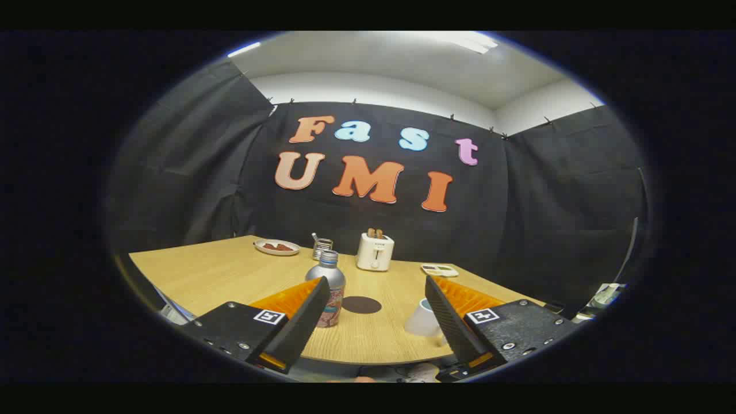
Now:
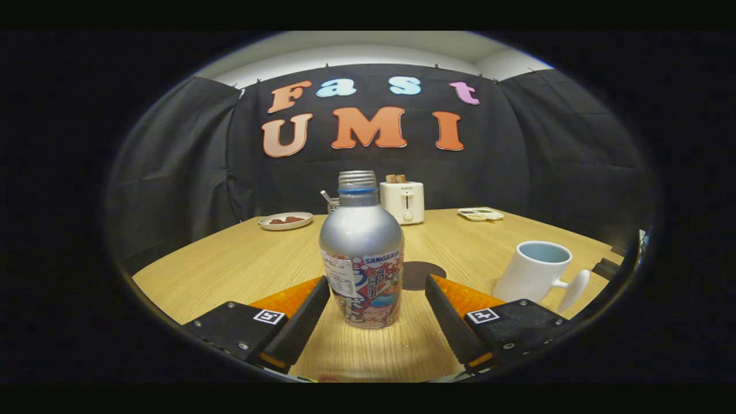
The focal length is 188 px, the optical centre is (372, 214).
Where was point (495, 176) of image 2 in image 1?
[468, 239]
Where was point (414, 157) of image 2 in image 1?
[400, 213]
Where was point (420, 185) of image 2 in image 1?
[391, 243]
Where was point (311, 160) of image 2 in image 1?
[312, 198]
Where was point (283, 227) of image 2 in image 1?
[273, 252]
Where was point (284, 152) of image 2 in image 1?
[291, 185]
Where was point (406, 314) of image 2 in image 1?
[343, 326]
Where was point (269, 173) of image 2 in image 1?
[273, 200]
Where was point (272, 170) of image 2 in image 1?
[276, 197]
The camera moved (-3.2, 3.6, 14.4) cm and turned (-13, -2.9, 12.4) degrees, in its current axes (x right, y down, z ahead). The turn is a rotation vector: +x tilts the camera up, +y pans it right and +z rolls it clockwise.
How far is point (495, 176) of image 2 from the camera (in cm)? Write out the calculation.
In image 1: (468, 239)
Lens distortion: too large to triangulate
Estimated depth ≈ 79.0 cm
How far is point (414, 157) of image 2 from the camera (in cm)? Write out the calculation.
In image 1: (400, 213)
Lens distortion: too large to triangulate
Estimated depth ≈ 79.9 cm
